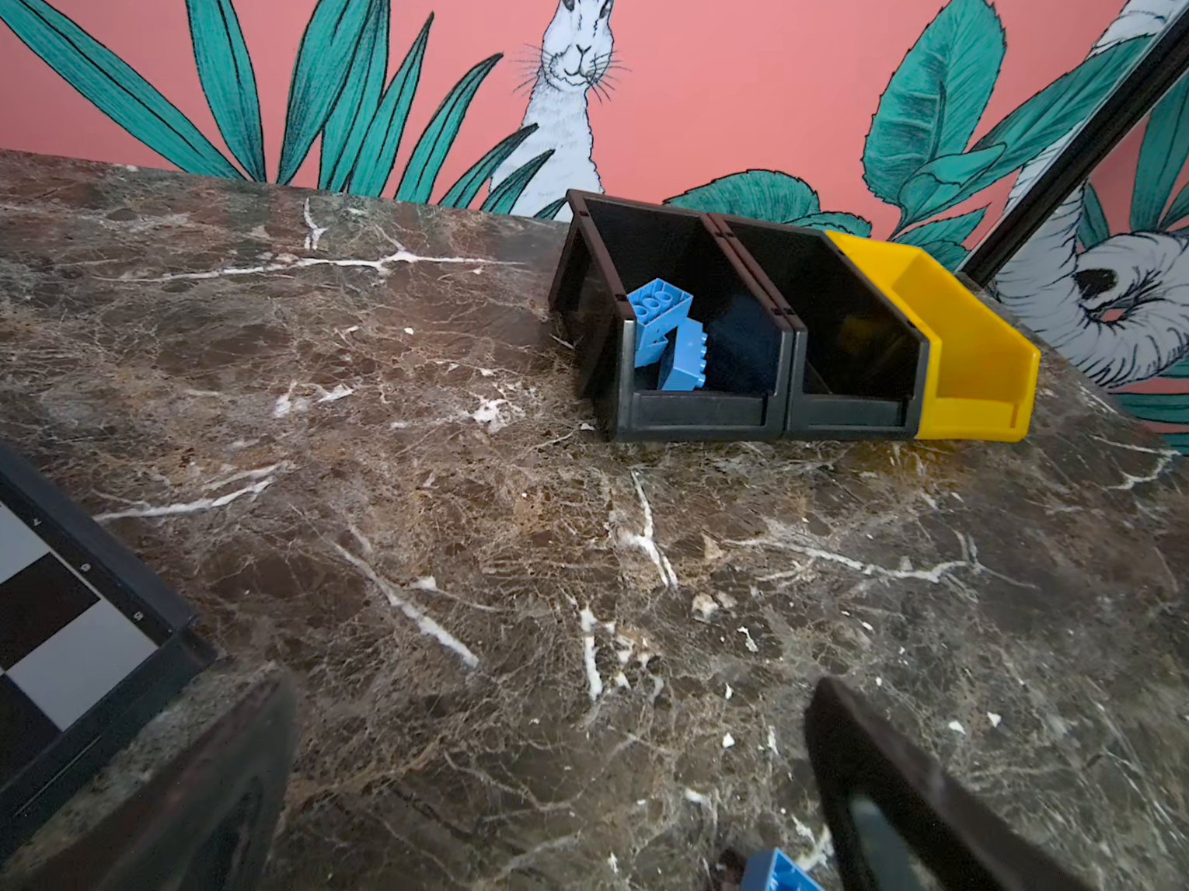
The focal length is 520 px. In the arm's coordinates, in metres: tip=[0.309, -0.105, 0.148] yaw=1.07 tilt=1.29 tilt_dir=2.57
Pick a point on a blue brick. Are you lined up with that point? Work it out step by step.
Blue brick: pixel (681, 374)
Where the gripper would land if it went straight down: (447, 857)
Error right in the image ~ 0.122 m
Error up in the image ~ 0.238 m
Image right, in the arm's axes = (cos(yaw), sin(yaw)) = (cos(1.07), sin(1.07)) = (0.480, 0.877)
Image up, in the arm's axes = (-sin(yaw), cos(yaw)) = (-0.877, 0.480)
Move = error right * image right + error up * image up = 0.122 * (0.480, 0.877) + 0.238 * (-0.877, 0.480) = (-0.150, 0.221) m
Goal = tip + move = (0.309, -0.105) + (-0.150, 0.221) = (0.159, 0.116) m
Length of the move = sqrt((-0.150)**2 + 0.221**2) = 0.267 m
Lined up (within 0.02 m)? 0.267 >= 0.02, so no
